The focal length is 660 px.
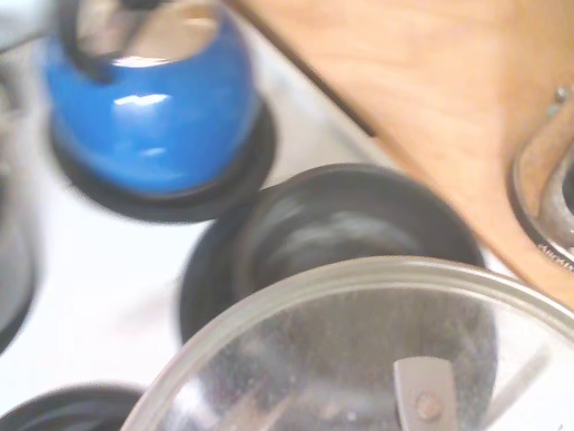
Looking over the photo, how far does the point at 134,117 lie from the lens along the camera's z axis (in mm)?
476

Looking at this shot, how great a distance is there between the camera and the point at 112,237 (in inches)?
20.68

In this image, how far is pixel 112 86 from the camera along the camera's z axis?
0.462 meters

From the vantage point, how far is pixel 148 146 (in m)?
0.492

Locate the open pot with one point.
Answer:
[298,235]

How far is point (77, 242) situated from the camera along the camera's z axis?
52.0cm

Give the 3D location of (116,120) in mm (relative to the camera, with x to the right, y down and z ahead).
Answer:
(-121, -67, 479)

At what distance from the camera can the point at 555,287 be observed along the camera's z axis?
55.6 centimetres

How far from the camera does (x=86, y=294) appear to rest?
498mm

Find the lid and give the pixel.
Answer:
(298, 407)

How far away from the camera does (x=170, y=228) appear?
53.7 cm
